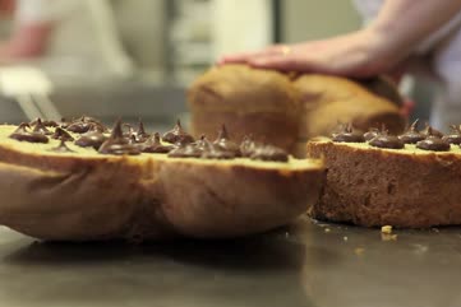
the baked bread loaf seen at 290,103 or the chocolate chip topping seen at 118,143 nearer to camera The chocolate chip topping
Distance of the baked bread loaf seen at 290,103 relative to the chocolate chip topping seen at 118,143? 427 mm
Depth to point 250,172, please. 841 mm
